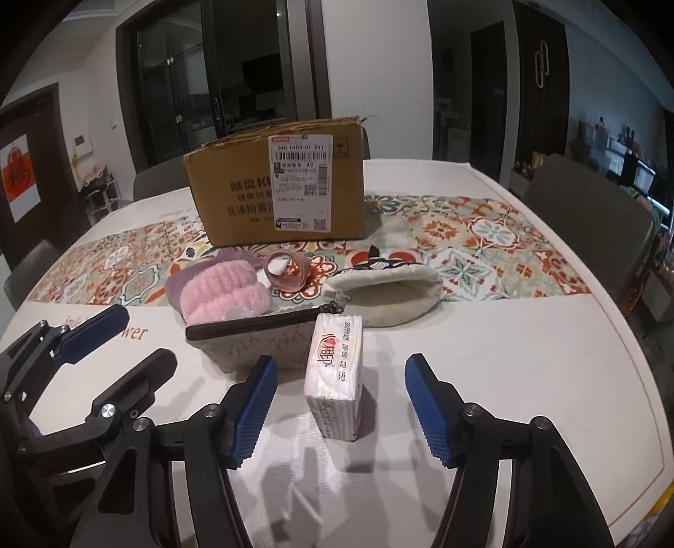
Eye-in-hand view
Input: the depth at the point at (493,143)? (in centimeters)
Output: 225.8 centimeters, roughly.
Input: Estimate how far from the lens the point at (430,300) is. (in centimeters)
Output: Around 22.8 centimeters.
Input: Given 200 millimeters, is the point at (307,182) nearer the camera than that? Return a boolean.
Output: false
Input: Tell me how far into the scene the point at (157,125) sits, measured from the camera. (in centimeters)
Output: About 129.5 centimeters.
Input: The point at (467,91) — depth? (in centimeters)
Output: Looks like 236.8 centimeters.
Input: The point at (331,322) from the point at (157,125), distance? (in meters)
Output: They're about 2.200 meters apart.
